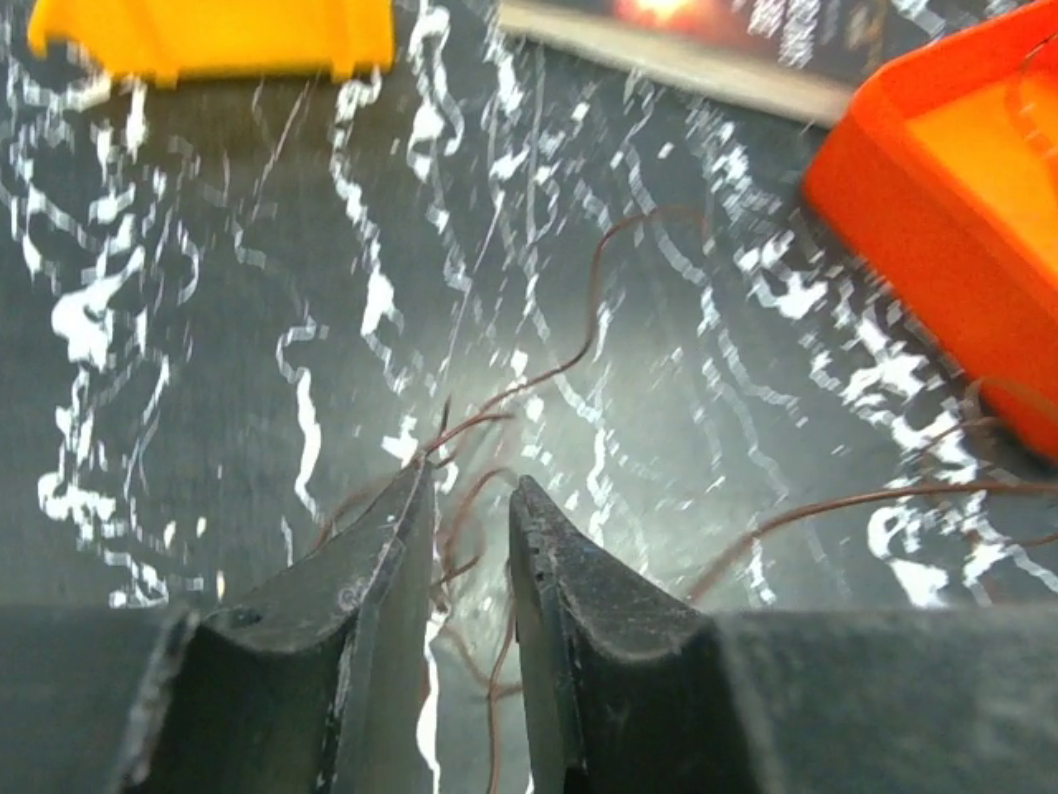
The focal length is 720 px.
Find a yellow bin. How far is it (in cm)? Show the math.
Pixel: (157, 40)
Edge pixels: (30, 43), (394, 43)
Apparent size = 394 − 30 = 364 px
Real size ≈ 17.3 cm
Distance = focal length × real size / apparent size = 720 × 17.3 / 364 = 34.2 cm
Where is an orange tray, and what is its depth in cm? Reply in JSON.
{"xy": [931, 186], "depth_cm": 29.1}
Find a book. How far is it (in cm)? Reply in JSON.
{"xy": [776, 57], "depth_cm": 37.3}
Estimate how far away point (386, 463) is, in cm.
28.4
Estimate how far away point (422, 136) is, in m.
0.36
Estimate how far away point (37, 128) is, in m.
0.35
